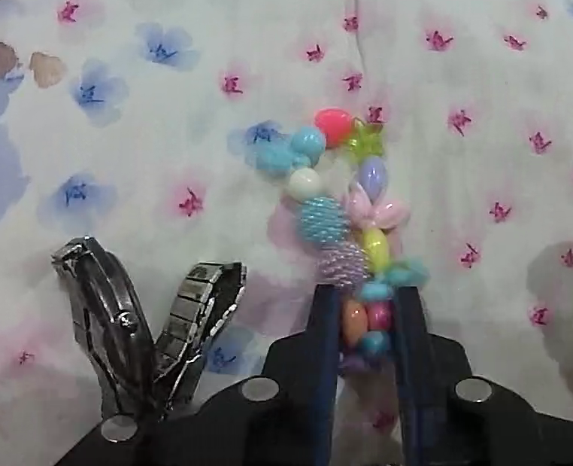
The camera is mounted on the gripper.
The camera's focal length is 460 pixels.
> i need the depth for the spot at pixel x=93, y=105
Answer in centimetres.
11.7
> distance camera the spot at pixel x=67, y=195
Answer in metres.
0.112
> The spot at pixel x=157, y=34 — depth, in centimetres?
12.4
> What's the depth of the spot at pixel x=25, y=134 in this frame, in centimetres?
11.2
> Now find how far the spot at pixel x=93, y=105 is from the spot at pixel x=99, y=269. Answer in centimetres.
5.2
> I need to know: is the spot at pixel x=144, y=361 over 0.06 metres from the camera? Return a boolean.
True
